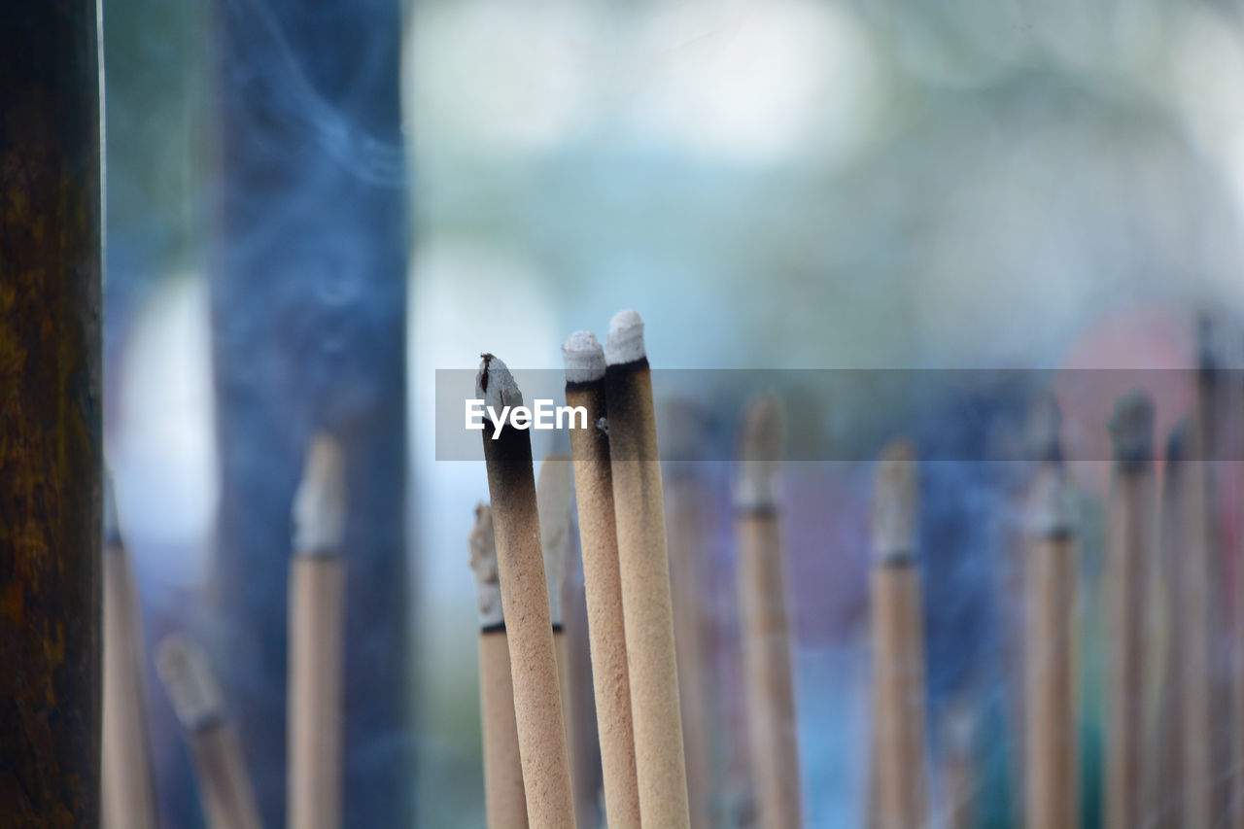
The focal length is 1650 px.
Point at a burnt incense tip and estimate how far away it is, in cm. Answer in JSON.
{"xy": [555, 527], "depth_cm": 21.0}
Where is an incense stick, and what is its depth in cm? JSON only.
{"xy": [528, 608], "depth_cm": 15.4}
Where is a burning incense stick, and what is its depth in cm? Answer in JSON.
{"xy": [645, 576], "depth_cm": 15.4}
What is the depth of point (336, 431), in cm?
29.5
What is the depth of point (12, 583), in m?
0.16
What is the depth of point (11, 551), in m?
0.16
